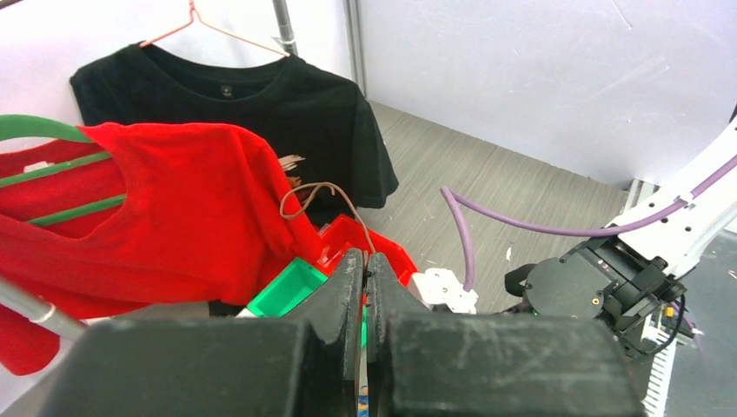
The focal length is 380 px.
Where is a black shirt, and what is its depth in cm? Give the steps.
Pixel: (298, 104)
Opposite edges: (95, 61), (385, 148)
Span in the image = √((385 - 95)² + (148 - 61)²) = 303 px
Real span ≈ 41.5 cm
Depth = focal length · real span / span in the image = 380 · 41.5 / 303 = 52.0 cm
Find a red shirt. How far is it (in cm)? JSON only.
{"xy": [195, 242], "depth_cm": 49.5}
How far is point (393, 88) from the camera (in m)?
1.025
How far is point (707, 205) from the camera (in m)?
0.320
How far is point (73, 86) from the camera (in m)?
0.524
